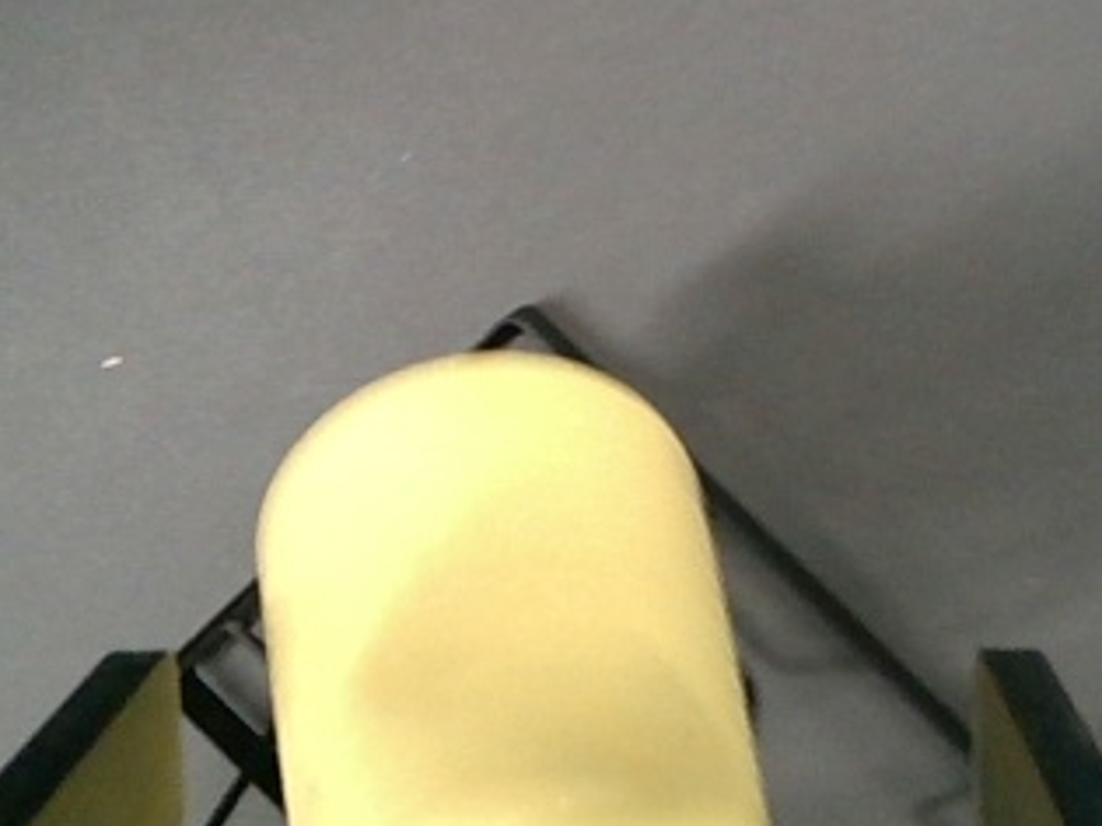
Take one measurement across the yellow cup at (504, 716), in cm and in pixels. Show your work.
Physical size ≈ 6.0 cm
Endpoints: (279, 749), (739, 682)
Apparent size = sqrt((739 - 279)^2 + (749 - 682)^2) = 465 px
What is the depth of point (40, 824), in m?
0.117
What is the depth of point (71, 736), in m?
0.129
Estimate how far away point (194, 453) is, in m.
0.327
